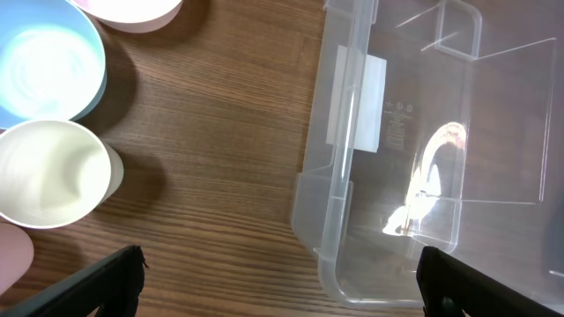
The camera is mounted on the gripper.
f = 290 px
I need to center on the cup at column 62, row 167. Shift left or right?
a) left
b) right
a
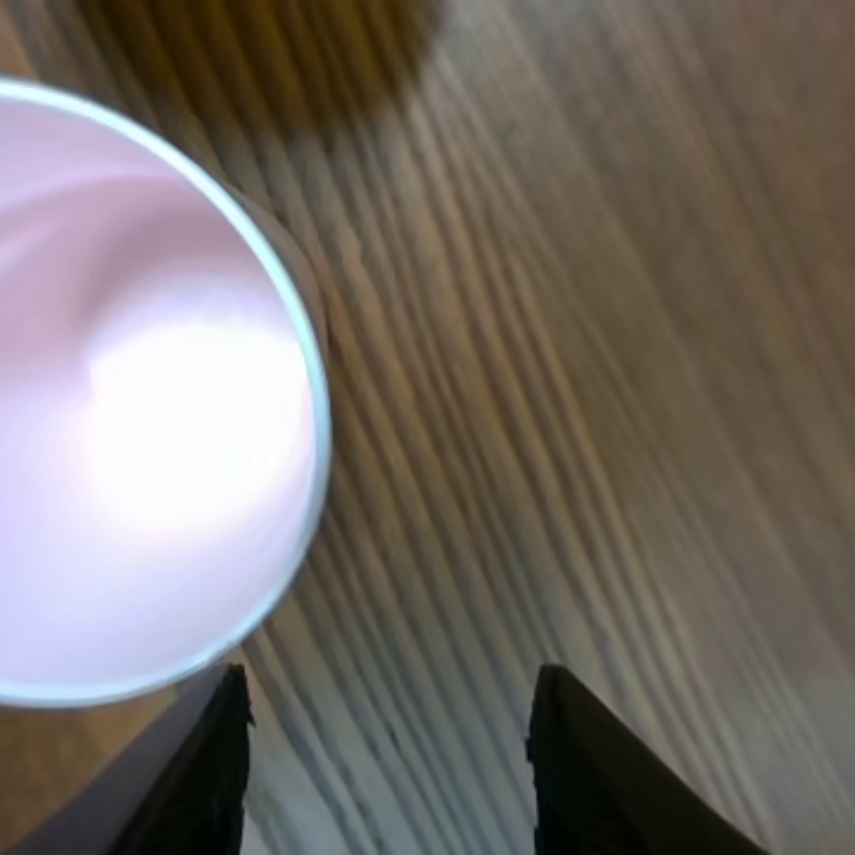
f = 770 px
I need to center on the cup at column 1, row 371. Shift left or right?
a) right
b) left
b
